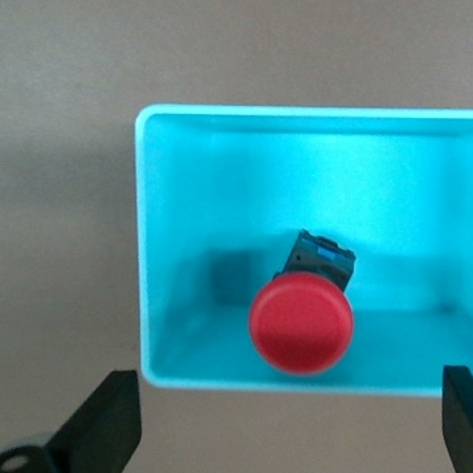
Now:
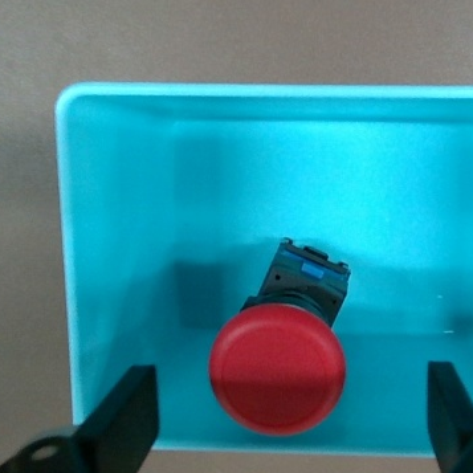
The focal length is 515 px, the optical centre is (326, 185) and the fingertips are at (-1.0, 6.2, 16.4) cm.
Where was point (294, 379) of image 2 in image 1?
[314, 330]
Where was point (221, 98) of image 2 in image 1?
[259, 116]
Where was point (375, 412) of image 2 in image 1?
[374, 364]
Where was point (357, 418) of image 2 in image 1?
[360, 366]
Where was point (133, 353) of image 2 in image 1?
[181, 318]
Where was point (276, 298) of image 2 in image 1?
[299, 271]
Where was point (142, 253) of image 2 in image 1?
[188, 240]
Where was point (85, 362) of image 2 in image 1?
[151, 322]
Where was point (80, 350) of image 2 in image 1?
[148, 313]
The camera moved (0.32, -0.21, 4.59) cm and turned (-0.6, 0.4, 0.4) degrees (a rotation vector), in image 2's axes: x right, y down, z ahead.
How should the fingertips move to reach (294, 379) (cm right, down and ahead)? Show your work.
Match in image 1: (314, 330)
Lens distortion: small
Corrected for the turn = (314, 330) rotated by (0.6, -0.4, -0.4) degrees = (311, 324)
Shift in y = 324 - 379 = -55 px
Pixels from centre = 324 - 185 = 139 px
Depth = (focal length · move down - pixels from centre · move ahead) / shift = (515 · (-0.21) - 139 · 4.59) / (-55) = (-108.15 - 638.01) / (-55) = -746.16 / (-55) = 13.6 cm
Right of the camera = (x - centre x) · depth / focal length = (294 - 326) · 13.6 / 515 = -0.8 cm
Down from the camera = (y - centre y) · depth / focal length = (379 - 185) · 13.6 / 515 = 5.1 cm
From the fingertips = (right, down, depth) - fingertips = (-0.8, 5.1, 13.6) - (-1.0, 6.2, 16.4) = (0.2, -1.1, -2.8) cm
Between the fingers? maybe
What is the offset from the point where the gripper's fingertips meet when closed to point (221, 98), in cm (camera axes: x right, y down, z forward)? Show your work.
Match in image 1: (259, 116)
Lens distortion: small
Corrected for the turn = (259, 116) rotated by (0.6, -0.4, -0.4) degrees = (255, 111)
Shift in x = 255 - 221 = 34 px
Pixels from centre = 255 - 326 = -71 px
Depth = (focal length · move right - pixels from centre · move ahead) / shift = (515 · 0.32 - (-71) · 4.59) / 34 = (164.8 - (-325.89)) / 34 = 490.69 / 34 = 14.4 cm
Right of the camera = (x - centre x) · depth / focal length = (221 - 326) · 14.4 / 515 = -2.9 cm
Down from the camera = (y - centre y) · depth / focal length = (98 - 185) · 14.4 / 515 = -2.4 cm
From the fingertips = (right, down, depth) - fingertips = (-2.9, -2.4, 14.4) - (-1.0, 6.2, 16.4) = (-1.9, -8.6, -2.0) cm
Between the fingers? no
